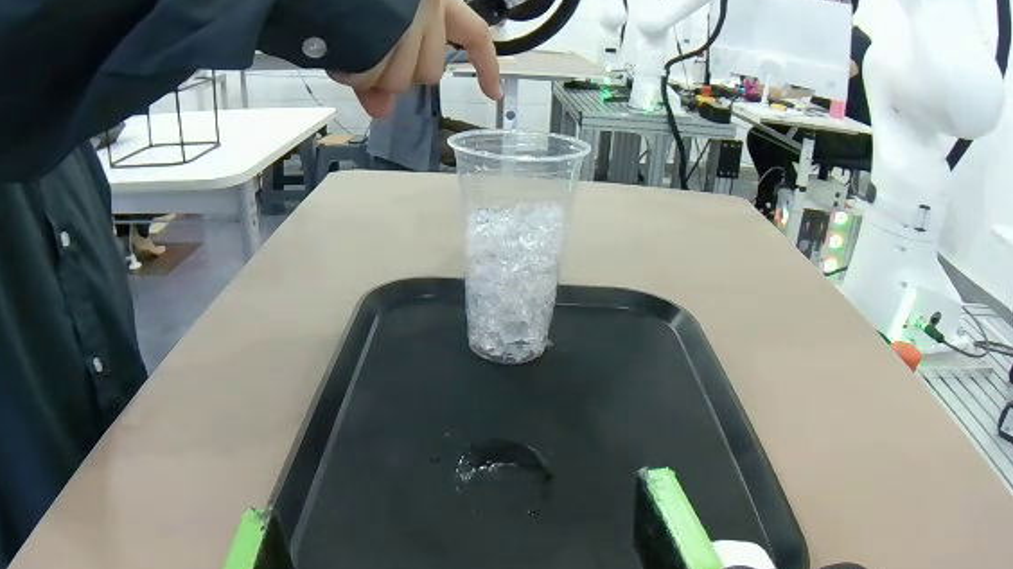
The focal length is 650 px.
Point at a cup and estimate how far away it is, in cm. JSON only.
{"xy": [514, 248], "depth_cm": 40.2}
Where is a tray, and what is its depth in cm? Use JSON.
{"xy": [622, 404], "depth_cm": 40.5}
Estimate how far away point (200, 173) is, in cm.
86.7
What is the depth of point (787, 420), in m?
0.391
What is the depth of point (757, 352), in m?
0.472
